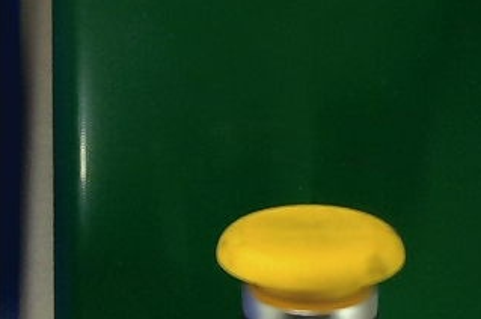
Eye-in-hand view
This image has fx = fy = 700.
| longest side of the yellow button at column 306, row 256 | 40 mm |
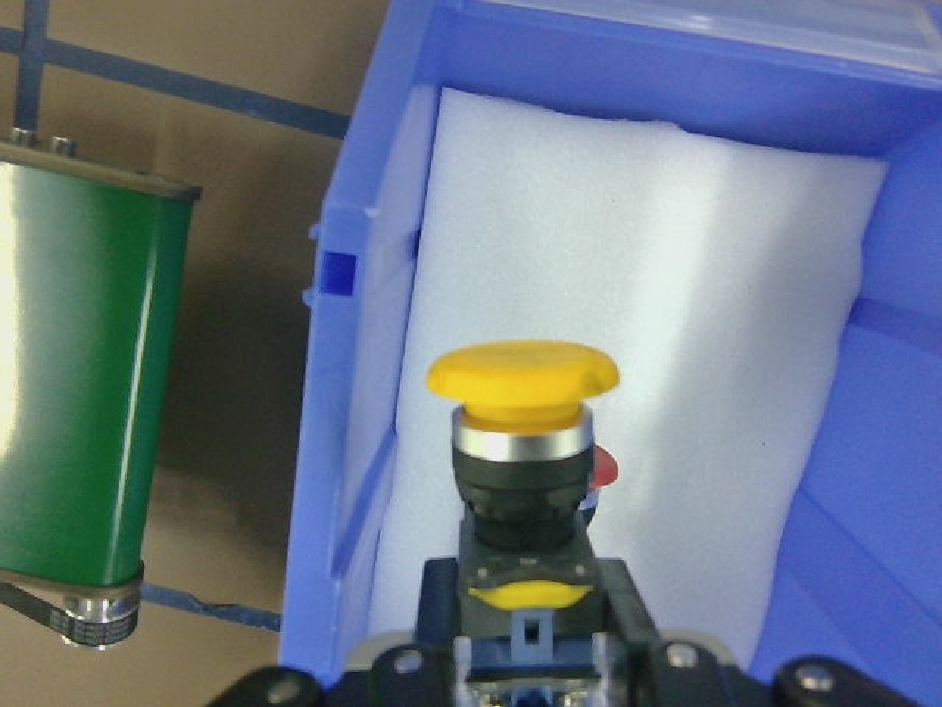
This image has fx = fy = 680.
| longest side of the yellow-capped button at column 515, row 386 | 39 mm |
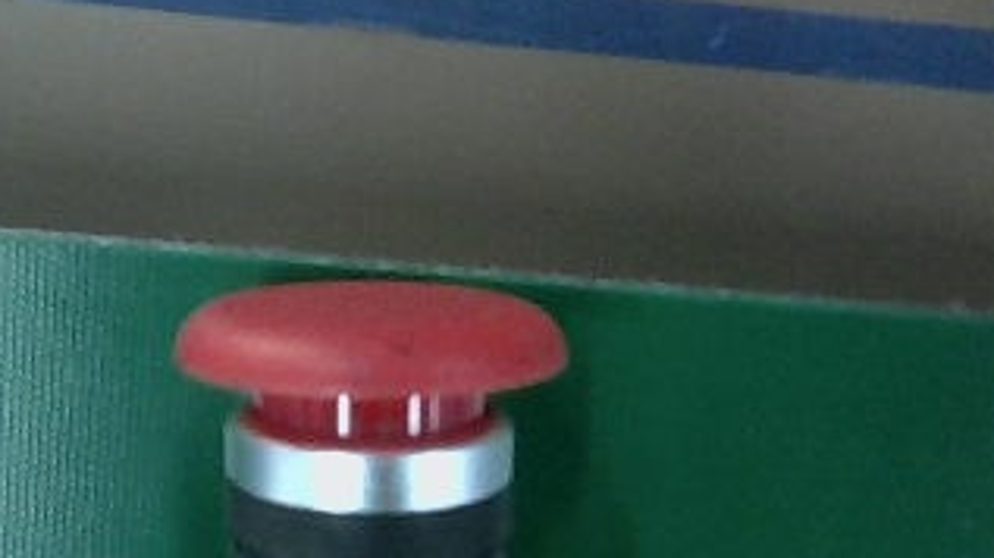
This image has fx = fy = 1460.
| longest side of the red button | 43 mm |
